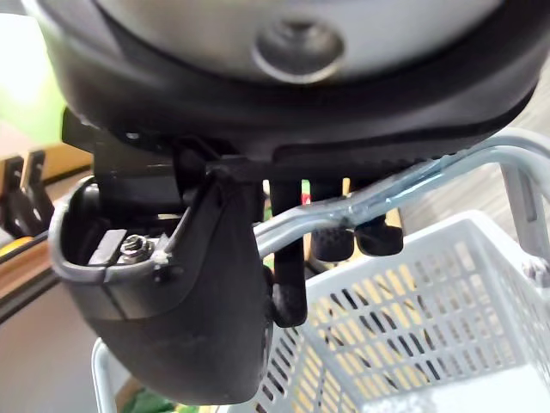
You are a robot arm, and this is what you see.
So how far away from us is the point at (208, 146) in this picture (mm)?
57
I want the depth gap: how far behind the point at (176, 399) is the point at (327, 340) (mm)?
245
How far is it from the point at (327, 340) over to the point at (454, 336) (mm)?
136
